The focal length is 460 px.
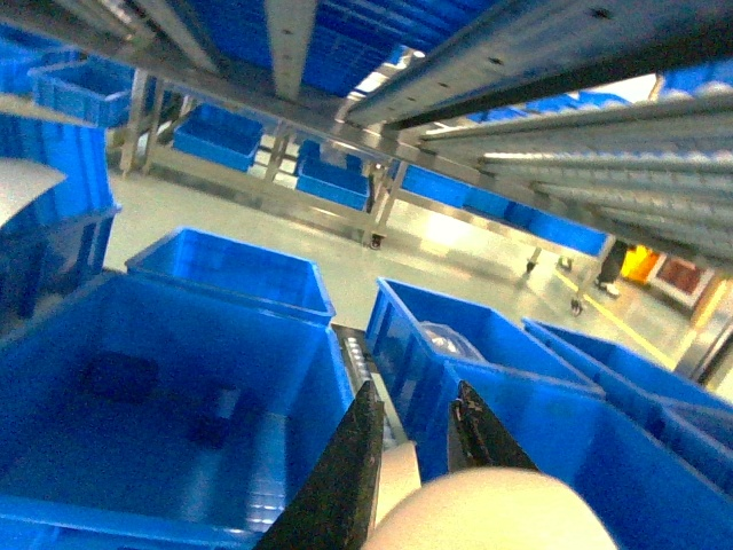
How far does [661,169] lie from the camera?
554 mm

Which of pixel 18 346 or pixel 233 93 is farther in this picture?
pixel 233 93

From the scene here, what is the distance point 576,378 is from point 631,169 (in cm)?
38.0

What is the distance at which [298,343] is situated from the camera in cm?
68.5

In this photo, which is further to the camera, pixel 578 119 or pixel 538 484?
pixel 578 119

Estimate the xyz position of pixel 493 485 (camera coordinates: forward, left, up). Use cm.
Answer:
(6.8, -1.7, -2.9)

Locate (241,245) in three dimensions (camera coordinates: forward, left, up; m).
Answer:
(0.963, 0.284, 0.088)

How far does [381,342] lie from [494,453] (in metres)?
0.90

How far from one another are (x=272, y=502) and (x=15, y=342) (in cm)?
32.5

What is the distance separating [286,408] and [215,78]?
1.934 feet

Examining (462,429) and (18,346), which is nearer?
(462,429)

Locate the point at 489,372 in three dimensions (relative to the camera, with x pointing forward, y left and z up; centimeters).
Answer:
(69.7, -16.8, -12.9)

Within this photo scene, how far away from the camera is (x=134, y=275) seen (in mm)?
638

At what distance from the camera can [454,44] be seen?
12.59 inches

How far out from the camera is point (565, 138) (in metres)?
0.50

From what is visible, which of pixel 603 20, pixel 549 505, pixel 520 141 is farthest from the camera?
pixel 520 141

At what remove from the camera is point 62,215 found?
747 millimetres

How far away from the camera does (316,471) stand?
0.241ft

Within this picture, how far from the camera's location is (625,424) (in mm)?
722

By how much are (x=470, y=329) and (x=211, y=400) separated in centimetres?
68.0

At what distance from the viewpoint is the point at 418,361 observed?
766 millimetres

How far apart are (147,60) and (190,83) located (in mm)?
79

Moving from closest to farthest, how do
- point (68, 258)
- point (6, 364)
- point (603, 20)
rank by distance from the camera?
point (603, 20) → point (6, 364) → point (68, 258)
